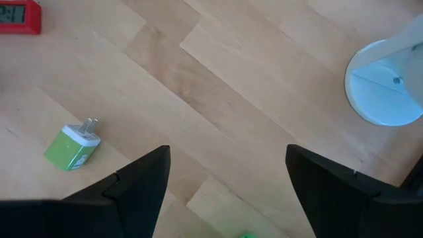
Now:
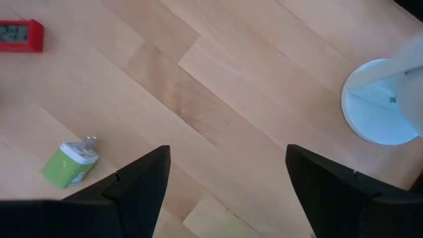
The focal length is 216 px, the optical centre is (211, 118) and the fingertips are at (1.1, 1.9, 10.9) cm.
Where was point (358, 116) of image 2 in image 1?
[362, 97]
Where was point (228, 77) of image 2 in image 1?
[230, 58]
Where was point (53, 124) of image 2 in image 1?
[54, 107]
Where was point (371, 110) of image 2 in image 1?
[375, 91]
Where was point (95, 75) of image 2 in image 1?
[96, 57]
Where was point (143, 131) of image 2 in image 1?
[146, 114]
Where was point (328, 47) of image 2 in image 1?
[331, 28]
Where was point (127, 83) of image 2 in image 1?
[128, 65]
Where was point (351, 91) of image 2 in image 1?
[354, 72]
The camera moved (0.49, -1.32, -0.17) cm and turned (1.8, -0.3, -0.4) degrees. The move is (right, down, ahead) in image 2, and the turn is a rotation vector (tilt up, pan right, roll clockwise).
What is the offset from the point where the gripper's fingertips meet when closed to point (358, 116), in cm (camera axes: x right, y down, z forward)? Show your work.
Same point in image 1: (362, 97)
Lens distortion: small
With the camera's turn undone = (362, 97) rotated by (-1.8, 0.3, 0.4) degrees = (363, 105)
Parallax in y = 105 - 116 = -11 px
Pixels from centre = 105 - 118 = -13 px
Depth = (focal length * move down - pixels from centre * move ahead) / parallax = (216 * (-1.32) - (-13) * (-0.17)) / (-11) = (-285.12 - 2.21) / (-11) = -287.33 / (-11) = 26.1 cm
Right of the camera ~ 18.0 cm
Down from the camera ~ -0.3 cm
Offset = (right, down, depth) - fingertips = (18.0, -0.3, 26.1) - (1.1, 1.9, 10.9) = (16.9, -2.2, 15.2) cm
Is that point where the fingertips would close? no
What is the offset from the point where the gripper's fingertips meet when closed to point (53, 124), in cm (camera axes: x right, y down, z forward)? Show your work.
Same point in image 1: (54, 107)
Lens distortion: small
With the camera's turn undone = (54, 107) rotated by (-1.8, 0.3, 0.4) degrees = (56, 113)
Parallax in y = 113 - 124 = -11 px
Pixels from centre = 113 - 118 = -5 px
Depth = (focal length * move down - pixels from centre * move ahead) / parallax = (216 * (-1.32) - (-5) * (-0.17)) / (-11) = (-285.12 - 0.85) / (-11) = -285.97 / (-11) = 26.0 cm
Right of the camera ~ -19.2 cm
Down from the camera ~ 0.7 cm
Offset = (right, down, depth) - fingertips = (-19.2, 0.7, 26.0) - (1.1, 1.9, 10.9) = (-20.3, -1.2, 15.1) cm
Is that point where the fingertips would close? no
